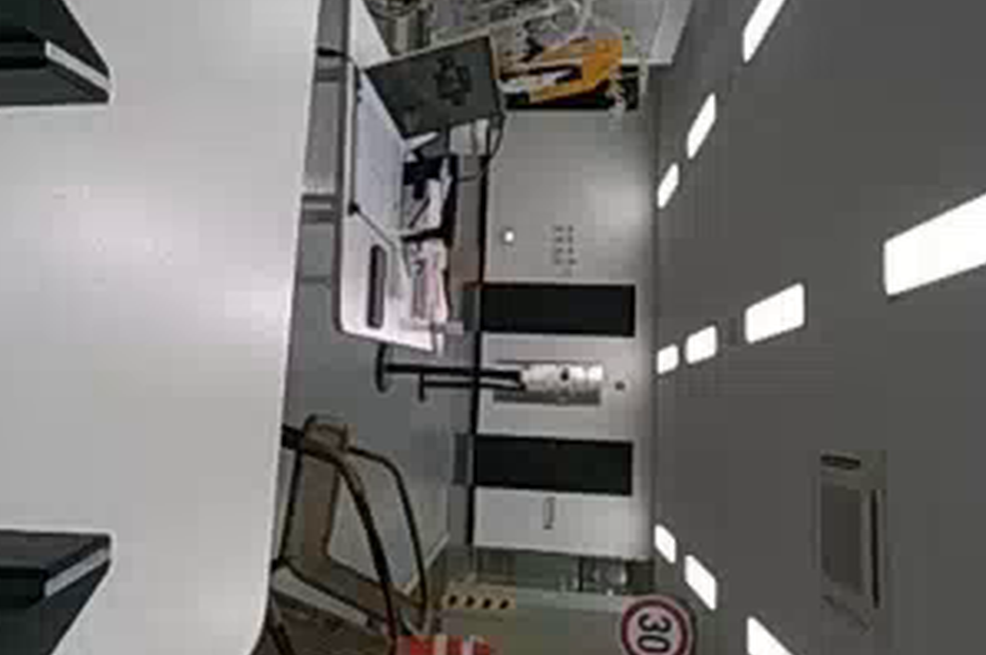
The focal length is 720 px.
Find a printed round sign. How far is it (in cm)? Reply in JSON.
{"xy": [653, 626], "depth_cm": 444.3}
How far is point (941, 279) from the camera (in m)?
3.039
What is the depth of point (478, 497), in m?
10.097
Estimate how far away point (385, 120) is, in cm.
141.0
